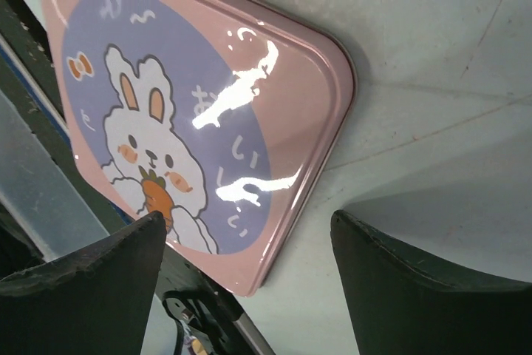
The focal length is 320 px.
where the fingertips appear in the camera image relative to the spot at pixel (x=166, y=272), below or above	above
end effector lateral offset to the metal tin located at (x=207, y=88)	left: 1.7 cm
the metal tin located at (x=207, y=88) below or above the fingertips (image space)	above
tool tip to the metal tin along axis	3.8 cm
